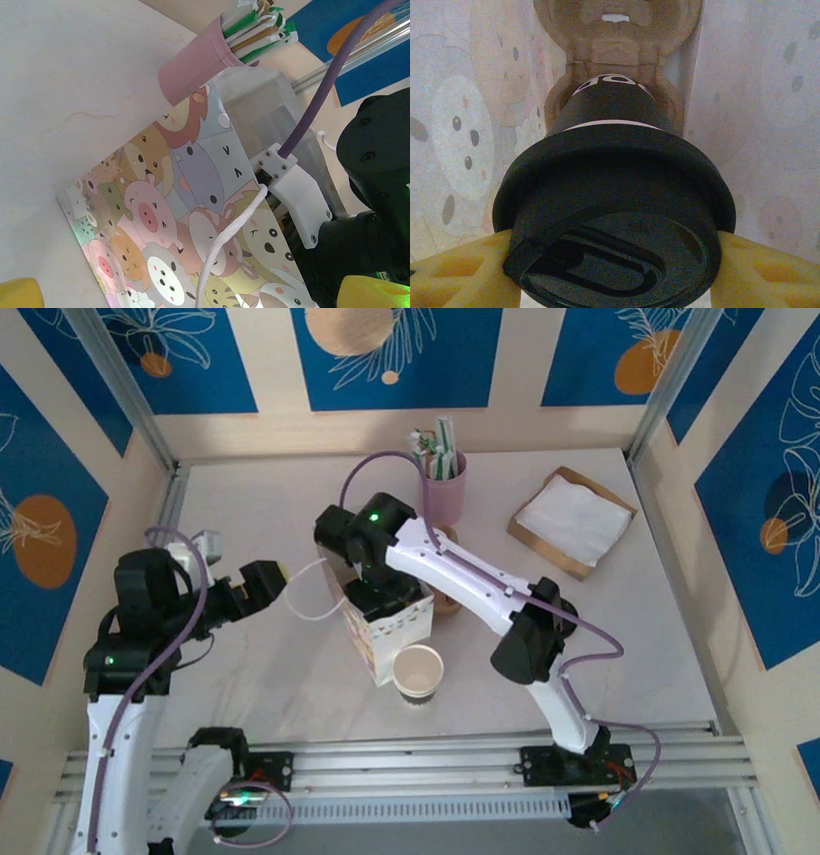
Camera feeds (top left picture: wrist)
Operator: For alignment with the cartoon-print bag at (162, 219), would you move the gripper left or right?
Robot: left
Operator: How far forward until the jaws are level with the cartoon-print bag at (162, 219)?
Robot: 13.3 cm
